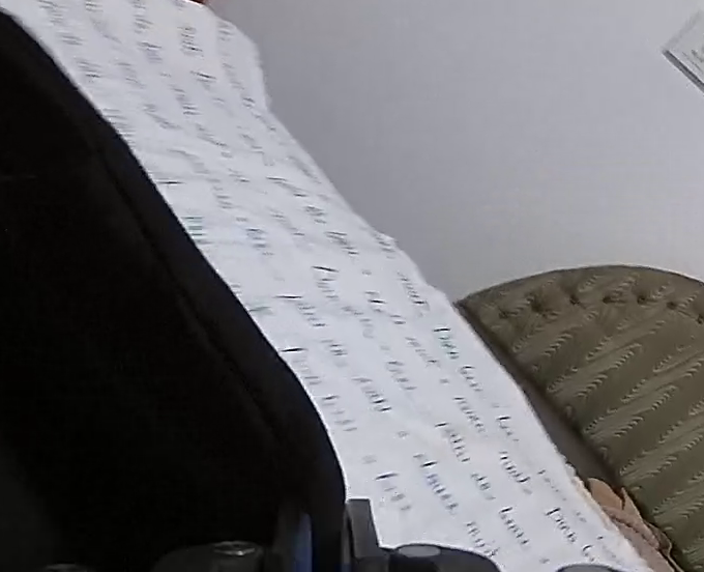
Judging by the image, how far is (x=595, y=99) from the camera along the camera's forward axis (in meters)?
1.10

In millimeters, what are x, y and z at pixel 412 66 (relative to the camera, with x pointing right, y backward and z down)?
(98, -1220, -357)

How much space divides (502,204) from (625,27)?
34.1 centimetres

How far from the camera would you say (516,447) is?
0.67 metres

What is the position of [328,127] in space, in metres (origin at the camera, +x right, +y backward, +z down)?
(-0.039, -1.276, -0.265)

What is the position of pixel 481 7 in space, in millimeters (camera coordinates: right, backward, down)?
(208, -1178, -450)

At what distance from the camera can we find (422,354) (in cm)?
66.8

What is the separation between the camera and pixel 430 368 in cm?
65.4

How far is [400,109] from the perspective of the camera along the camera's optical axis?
1.23 meters

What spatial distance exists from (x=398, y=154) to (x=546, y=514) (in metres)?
0.74

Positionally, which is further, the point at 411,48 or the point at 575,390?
the point at 411,48

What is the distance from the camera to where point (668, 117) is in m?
1.06

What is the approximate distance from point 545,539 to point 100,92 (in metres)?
0.51

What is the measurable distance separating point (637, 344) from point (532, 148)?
333 millimetres

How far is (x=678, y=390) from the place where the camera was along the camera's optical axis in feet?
3.27

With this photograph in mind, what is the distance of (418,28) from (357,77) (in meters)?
0.13

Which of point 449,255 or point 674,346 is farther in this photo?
point 449,255

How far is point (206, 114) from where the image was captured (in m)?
0.74

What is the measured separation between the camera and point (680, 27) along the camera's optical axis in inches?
41.40

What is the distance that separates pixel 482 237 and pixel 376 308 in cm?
52.9
